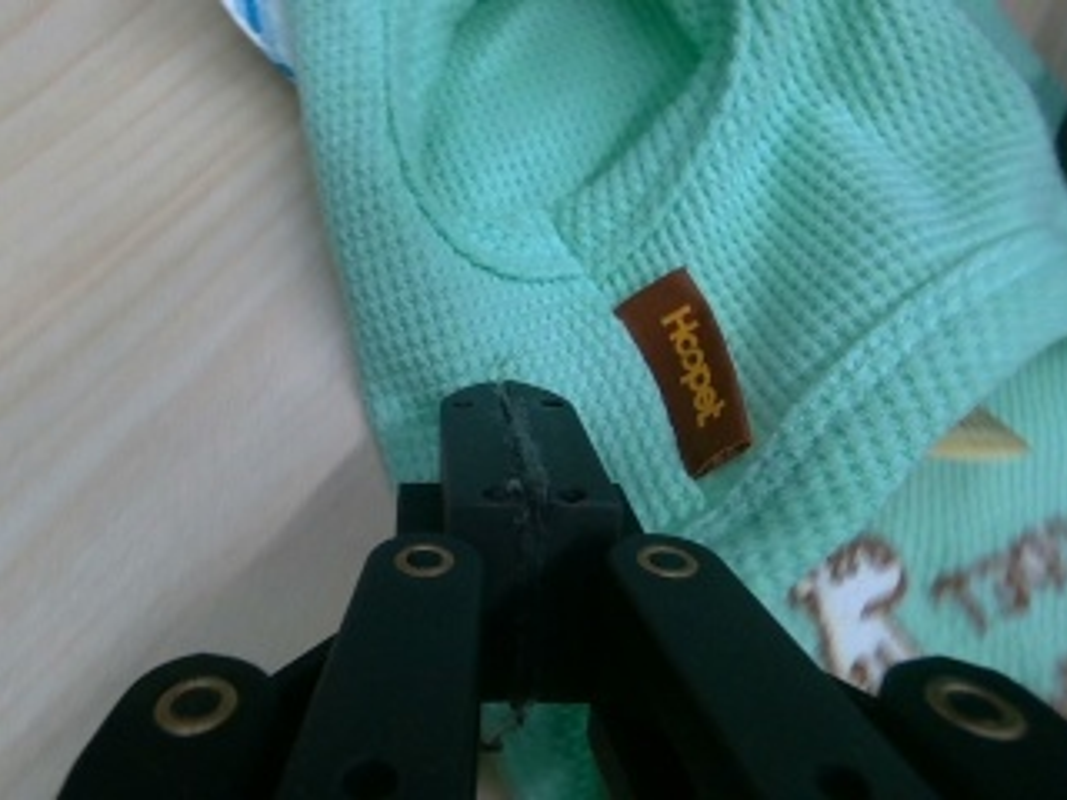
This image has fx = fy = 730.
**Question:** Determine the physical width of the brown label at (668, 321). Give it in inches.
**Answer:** 0.4 inches

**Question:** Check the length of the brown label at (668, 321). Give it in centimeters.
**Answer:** 2.8 centimeters

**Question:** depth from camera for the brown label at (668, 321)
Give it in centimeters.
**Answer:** 10.5 centimeters

